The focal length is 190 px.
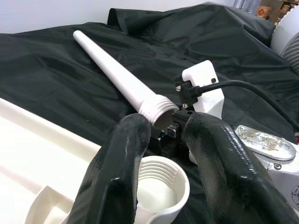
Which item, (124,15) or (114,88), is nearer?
(114,88)

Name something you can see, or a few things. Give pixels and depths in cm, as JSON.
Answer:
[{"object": "socket", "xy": [160, 186], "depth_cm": 17.4}]

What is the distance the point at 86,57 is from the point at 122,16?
0.898ft

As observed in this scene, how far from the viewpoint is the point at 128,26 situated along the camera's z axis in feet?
1.963

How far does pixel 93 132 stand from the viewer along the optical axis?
0.218 metres

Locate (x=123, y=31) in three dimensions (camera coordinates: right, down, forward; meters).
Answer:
(-0.089, -0.251, 0.599)

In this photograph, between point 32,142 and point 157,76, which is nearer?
point 32,142

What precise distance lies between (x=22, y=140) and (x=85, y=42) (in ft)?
0.924

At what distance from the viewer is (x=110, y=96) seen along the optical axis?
298 millimetres

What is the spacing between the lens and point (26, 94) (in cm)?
25.4

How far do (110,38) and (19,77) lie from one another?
0.269 m

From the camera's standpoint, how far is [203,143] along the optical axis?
0.247 ft

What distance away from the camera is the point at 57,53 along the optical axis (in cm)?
36.6

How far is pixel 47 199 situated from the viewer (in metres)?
0.140

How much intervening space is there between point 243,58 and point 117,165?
0.580 metres

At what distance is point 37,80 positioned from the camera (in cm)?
28.6

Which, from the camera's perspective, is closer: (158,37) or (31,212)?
(31,212)

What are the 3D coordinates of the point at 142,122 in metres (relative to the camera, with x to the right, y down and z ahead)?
(-0.004, 0.005, 0.087)
